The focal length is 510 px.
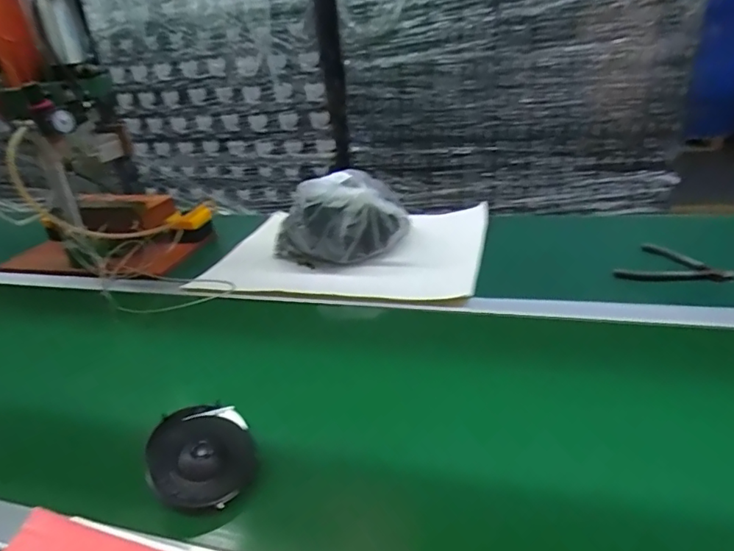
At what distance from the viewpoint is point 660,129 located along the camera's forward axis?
72.44 inches

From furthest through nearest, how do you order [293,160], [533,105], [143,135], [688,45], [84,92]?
[143,135], [293,160], [533,105], [688,45], [84,92]

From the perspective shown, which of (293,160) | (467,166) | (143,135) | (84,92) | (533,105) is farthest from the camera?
(143,135)

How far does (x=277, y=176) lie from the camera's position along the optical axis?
8.075ft

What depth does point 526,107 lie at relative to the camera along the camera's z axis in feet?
6.330

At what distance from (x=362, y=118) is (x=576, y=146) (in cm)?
85.9

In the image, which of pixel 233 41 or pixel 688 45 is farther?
pixel 233 41

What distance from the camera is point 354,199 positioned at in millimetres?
848

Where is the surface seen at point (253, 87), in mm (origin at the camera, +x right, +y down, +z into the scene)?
(-482, -798, 2175)

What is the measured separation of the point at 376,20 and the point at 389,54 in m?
0.134

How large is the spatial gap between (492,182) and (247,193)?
1.208 metres

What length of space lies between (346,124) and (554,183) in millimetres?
897

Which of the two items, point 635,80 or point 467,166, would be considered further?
point 467,166

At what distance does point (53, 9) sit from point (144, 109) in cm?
183.1

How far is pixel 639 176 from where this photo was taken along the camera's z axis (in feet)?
6.312

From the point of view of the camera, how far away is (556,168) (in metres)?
2.009

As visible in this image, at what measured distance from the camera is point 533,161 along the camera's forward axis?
203.2 cm

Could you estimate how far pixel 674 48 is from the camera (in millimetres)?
1699

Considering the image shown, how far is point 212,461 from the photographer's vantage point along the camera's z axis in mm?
472

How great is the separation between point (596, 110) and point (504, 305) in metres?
1.469

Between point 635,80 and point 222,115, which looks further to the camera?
point 222,115

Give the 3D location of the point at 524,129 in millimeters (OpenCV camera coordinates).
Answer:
(606, -560, 1980)

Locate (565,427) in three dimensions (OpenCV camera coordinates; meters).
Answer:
(0.269, 0.205, 0.700)
